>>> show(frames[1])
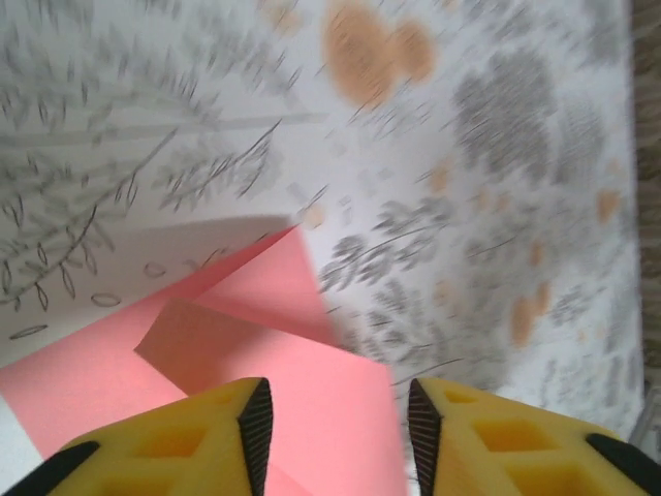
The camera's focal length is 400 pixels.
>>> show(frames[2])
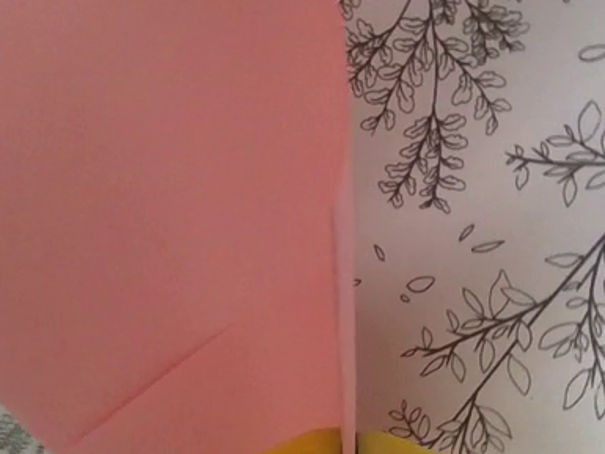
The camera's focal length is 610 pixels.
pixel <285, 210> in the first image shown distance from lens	15.5 centimetres.
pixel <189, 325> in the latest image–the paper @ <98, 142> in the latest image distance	4.4 centimetres.
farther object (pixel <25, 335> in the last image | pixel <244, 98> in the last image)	Pixel <25, 335> in the last image.
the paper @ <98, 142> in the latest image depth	13.4 centimetres.
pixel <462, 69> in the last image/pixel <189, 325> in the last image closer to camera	Pixel <462, 69> in the last image.
